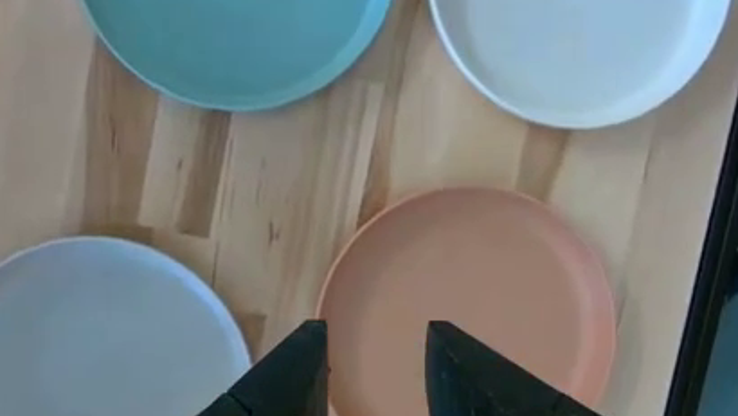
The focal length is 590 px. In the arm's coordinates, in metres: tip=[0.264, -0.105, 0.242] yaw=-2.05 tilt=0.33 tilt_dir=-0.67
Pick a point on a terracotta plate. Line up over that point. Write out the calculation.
Terracotta plate: at (465, 258)
Where the gripper would land: (322, 267)
Offset right in the image ≈ 0.091 m
Offset up in the image ≈ 0.005 m
Image right, in the arm's axes = (cos(yaw), sin(yaw)) = (cos(-2.05), sin(-2.05)) = (-0.461, -0.887)
Image up, in the arm's axes = (-sin(yaw), cos(yaw)) = (0.887, -0.461)
Move = offset right × image right + offset up × image up = 0.091 × (-0.461, -0.887) + 0.005 × (0.887, -0.461) = (-0.038, -0.083) m
New position = tip + move = (0.264, -0.105) + (-0.038, -0.083) = (0.226, -0.188) m
Length of the move = √((-0.038)² + (-0.083)²) = 0.091 m
Lined up to begin with (within 0.02 m)? 0.091 ≥ 0.02, so no
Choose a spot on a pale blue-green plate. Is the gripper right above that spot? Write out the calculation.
Pale blue-green plate: at (238, 4)
Where the gripper would land: (322, 267)
Offset right in the image ≈ -0.051 m
Offset up in the image ≈ 0.158 m
Image right, in the arm's axes = (cos(yaw), sin(yaw)) = (cos(-2.05), sin(-2.05)) = (-0.461, -0.887)
Image up, in the arm's axes = (-sin(yaw), cos(yaw)) = (0.887, -0.461)
Move = offset right × image right + offset up × image up = -0.051 × (-0.461, -0.887) + 0.158 × (0.887, -0.461) = (0.164, -0.028) m
New position = tip + move = (0.264, -0.105) + (0.164, -0.028) = (0.428, -0.133) m
Length of the move = √(0.164² + (-0.028)²) = 0.166 m
Lined up (within 0.02 m)? 0.166 ≥ 0.02, so no
